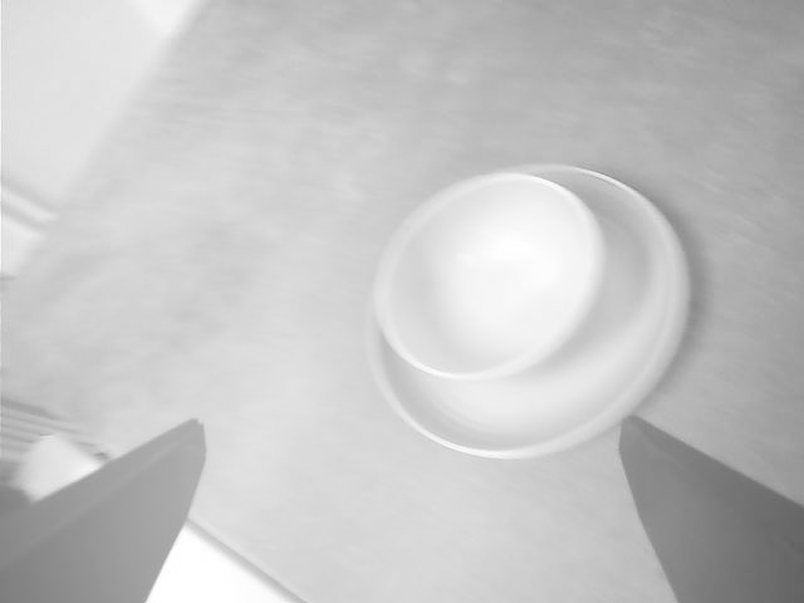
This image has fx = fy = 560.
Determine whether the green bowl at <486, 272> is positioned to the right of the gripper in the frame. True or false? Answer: true
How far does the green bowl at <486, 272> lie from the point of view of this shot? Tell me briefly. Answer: About 0.395 metres.
